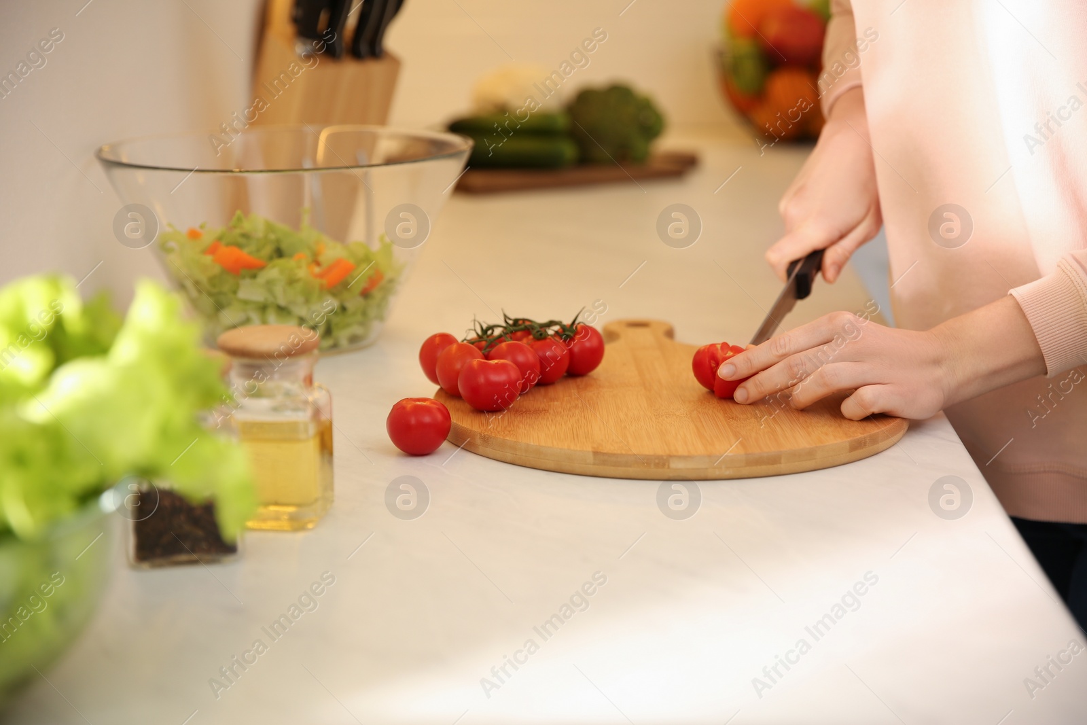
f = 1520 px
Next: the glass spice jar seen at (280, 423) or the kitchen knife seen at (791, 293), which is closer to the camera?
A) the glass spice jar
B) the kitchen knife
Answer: A
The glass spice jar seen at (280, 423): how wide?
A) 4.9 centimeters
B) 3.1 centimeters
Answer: A
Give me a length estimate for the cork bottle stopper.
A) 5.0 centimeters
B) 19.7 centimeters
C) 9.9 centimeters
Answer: A
